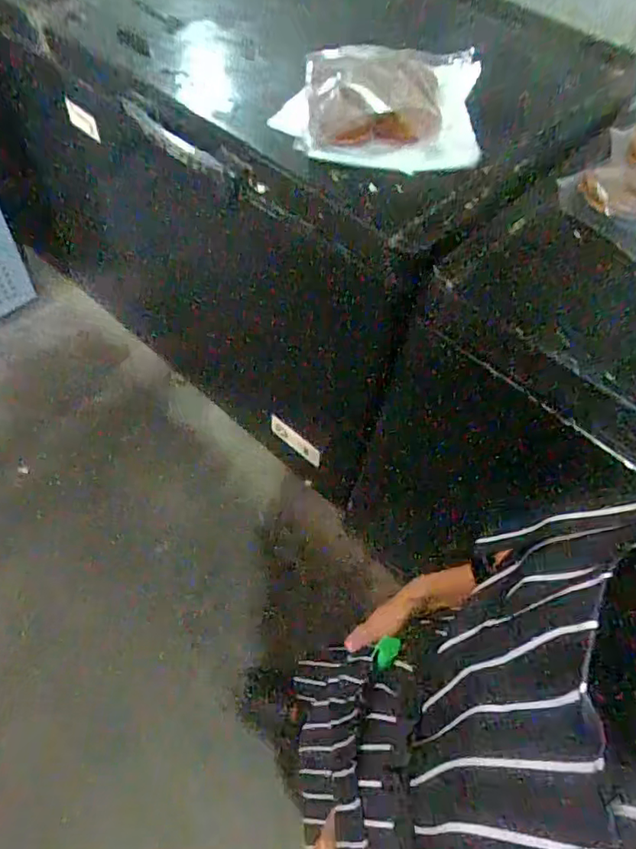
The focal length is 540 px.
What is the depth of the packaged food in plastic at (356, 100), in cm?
90.4
